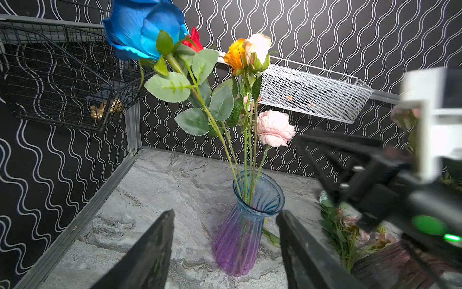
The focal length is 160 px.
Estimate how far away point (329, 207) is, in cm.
59.1
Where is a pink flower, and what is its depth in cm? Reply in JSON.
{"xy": [275, 130], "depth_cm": 29.0}
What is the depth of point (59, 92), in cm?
33.4
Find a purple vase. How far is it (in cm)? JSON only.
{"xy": [236, 243], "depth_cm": 33.1}
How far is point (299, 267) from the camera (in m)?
0.068
